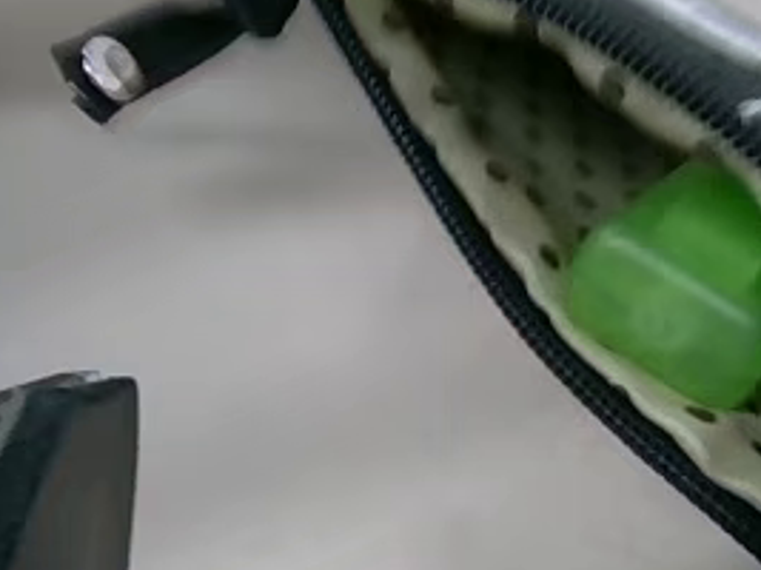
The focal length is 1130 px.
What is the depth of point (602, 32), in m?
0.148
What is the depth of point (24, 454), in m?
0.073
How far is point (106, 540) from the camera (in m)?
0.084
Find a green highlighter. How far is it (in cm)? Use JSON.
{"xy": [685, 280], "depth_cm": 14.2}
